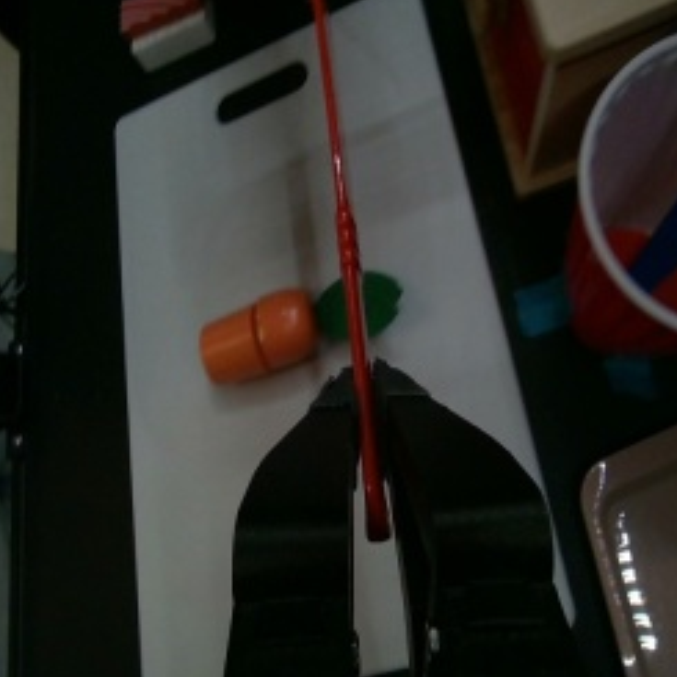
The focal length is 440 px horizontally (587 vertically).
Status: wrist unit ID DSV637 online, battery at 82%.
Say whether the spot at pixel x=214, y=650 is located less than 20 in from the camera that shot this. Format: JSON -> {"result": true}
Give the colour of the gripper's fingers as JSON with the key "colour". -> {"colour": "black"}
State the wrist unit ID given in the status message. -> The wrist unit ID is DSV637.
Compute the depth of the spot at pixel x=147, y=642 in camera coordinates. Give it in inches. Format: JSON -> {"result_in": 10.8}
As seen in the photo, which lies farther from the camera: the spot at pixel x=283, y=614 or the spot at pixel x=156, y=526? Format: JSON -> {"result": "spot at pixel x=156, y=526"}
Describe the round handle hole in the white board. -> The hole in the white board is not round; it is an elongated slot.
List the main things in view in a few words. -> Cutting board, toy vegetable, gripper, red-handled tool, cup, tray
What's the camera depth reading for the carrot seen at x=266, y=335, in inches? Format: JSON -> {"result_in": 10.3}
